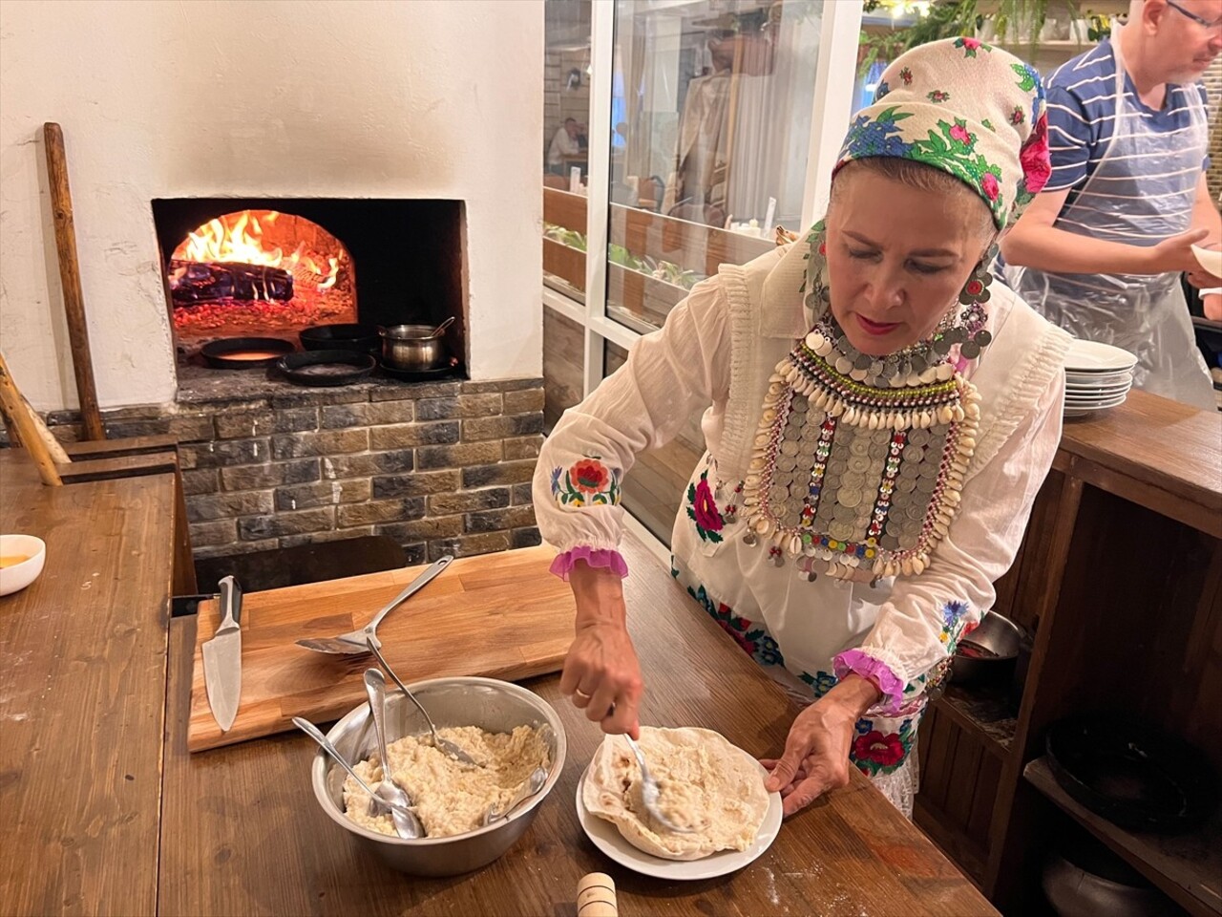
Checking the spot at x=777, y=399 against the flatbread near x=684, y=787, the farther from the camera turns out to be the spot at x=777, y=399.
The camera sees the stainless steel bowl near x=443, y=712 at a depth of 1.4 m.
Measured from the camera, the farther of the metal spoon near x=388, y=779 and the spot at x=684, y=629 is the spot at x=684, y=629.
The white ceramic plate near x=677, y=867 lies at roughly 1.3 m from the camera.
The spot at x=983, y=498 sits 1.6 m from the camera.
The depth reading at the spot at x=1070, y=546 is 2.1 m.
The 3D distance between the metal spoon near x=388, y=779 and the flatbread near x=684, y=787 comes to 0.3 m.
